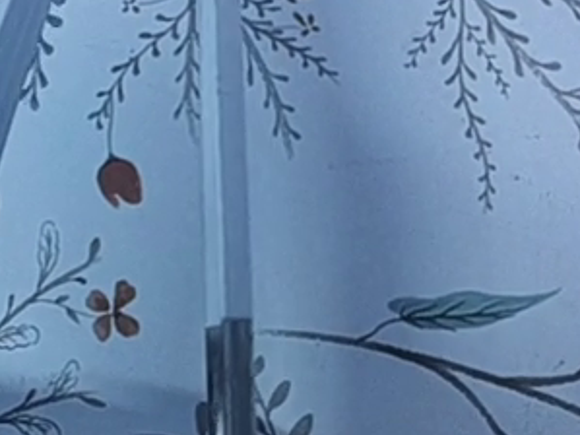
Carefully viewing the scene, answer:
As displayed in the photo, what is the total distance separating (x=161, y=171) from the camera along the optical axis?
12.9cm

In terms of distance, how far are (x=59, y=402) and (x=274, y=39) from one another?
85 mm

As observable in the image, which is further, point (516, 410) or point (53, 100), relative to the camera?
point (53, 100)

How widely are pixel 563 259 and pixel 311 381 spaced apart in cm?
5.0

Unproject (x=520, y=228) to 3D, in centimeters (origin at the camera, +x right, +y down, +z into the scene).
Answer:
(4.1, 0.2, 11.2)

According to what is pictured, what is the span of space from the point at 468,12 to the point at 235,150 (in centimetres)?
5.3

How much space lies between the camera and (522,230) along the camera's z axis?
112mm

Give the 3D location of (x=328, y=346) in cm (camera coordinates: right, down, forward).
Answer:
(0.7, 2.3, 11.5)

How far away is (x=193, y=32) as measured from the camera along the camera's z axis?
5.32 inches

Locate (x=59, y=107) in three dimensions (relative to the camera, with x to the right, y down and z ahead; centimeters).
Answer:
(-5.0, -2.5, 13.8)

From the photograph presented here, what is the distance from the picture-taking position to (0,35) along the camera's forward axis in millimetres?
141

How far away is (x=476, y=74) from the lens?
0.120 meters

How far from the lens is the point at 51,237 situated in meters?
0.131

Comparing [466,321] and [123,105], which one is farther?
[123,105]

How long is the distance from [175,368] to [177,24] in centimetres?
7.1

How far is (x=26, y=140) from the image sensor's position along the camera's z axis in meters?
0.138

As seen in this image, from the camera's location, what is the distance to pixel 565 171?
0.113 metres

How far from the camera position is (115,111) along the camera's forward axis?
13.5 cm

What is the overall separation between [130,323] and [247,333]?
0.078 feet

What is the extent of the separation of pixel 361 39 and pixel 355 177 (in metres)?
0.028
